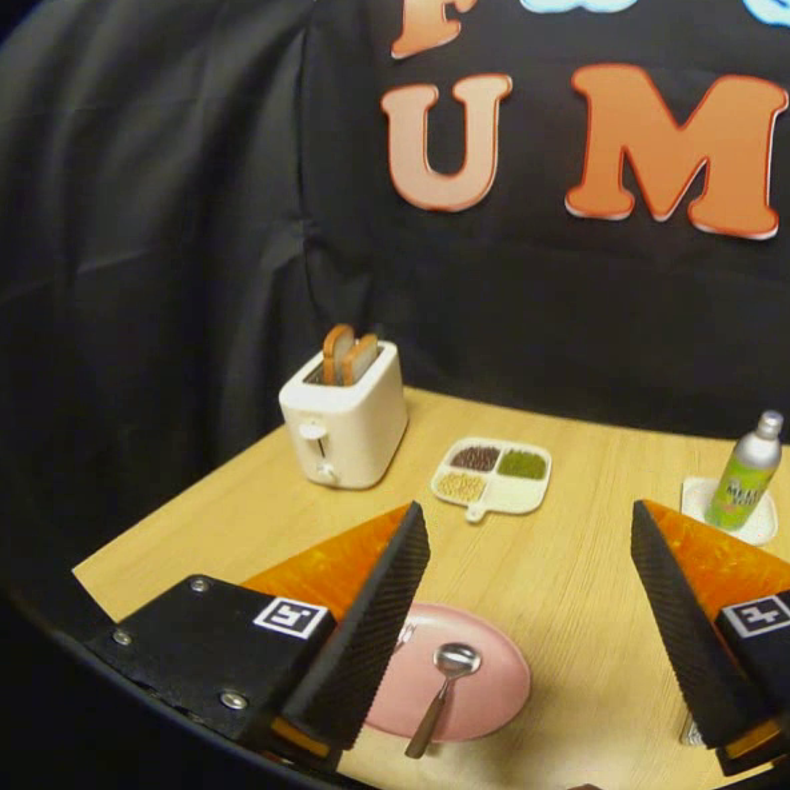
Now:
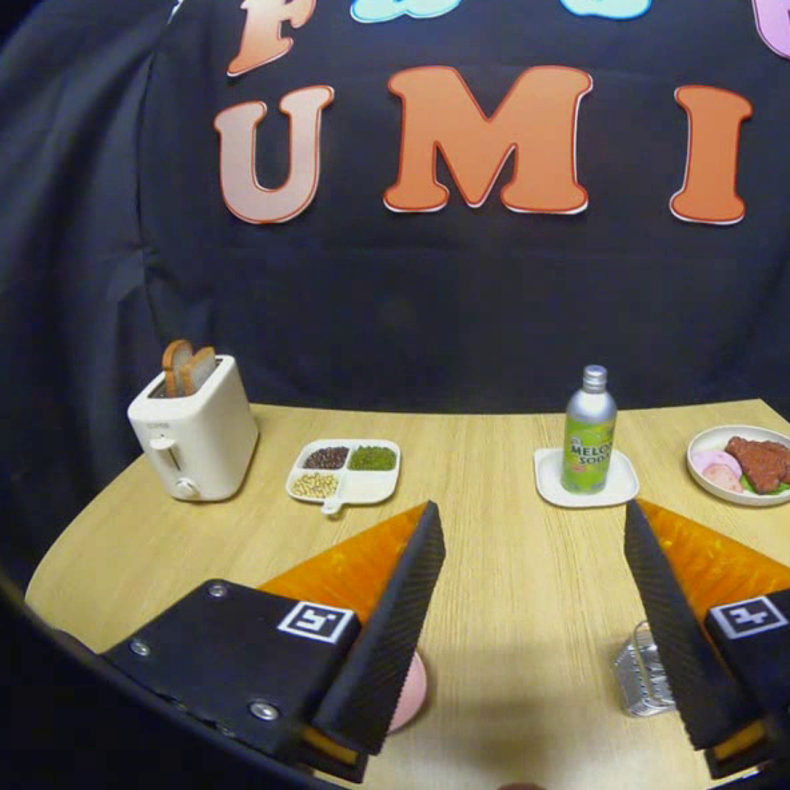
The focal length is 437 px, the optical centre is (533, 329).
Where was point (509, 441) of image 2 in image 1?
[659, 463]
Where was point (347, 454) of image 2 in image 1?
[497, 456]
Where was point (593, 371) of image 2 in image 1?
[769, 418]
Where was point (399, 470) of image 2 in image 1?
[548, 481]
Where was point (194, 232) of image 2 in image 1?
[358, 209]
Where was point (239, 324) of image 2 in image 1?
[399, 305]
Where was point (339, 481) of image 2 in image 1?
[486, 484]
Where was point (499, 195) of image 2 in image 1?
[687, 210]
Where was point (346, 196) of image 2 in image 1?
[523, 192]
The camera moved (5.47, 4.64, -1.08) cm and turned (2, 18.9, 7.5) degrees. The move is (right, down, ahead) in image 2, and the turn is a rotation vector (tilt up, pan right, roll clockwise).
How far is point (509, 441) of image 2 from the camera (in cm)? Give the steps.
In image 1: (659, 463)
Lens distortion: too large to triangulate
Depth ~ 69.1 cm
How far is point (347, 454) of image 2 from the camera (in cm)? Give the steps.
In image 1: (497, 456)
Lens distortion: too large to triangulate
Depth ~ 59.6 cm
